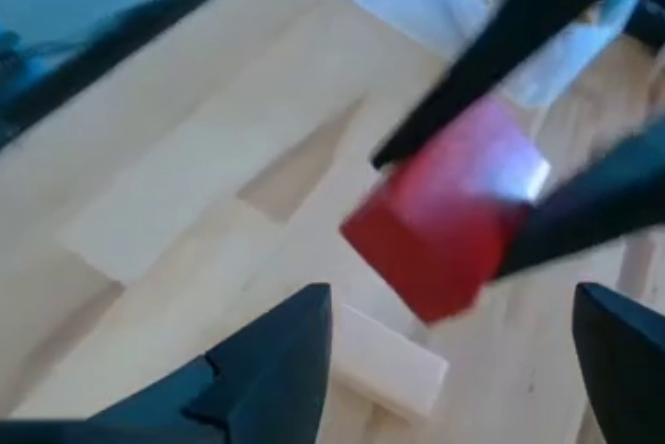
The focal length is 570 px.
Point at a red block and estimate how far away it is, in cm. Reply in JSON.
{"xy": [432, 227], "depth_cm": 11.8}
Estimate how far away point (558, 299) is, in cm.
32.8
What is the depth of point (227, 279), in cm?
27.5
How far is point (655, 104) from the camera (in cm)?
46.6
